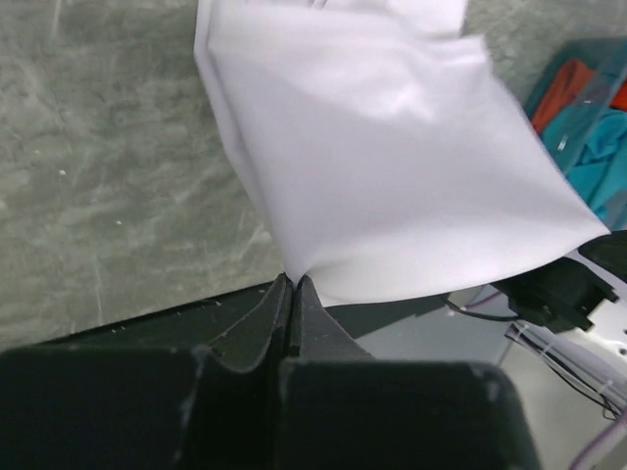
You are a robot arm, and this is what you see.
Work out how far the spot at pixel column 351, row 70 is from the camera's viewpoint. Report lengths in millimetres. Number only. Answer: 255
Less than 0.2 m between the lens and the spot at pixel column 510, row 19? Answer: no
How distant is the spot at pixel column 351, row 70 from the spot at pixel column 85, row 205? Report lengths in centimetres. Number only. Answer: 18.8
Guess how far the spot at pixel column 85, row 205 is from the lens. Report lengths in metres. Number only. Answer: 0.227
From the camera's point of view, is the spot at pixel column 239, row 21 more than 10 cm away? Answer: yes
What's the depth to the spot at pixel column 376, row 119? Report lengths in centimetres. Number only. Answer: 24.7
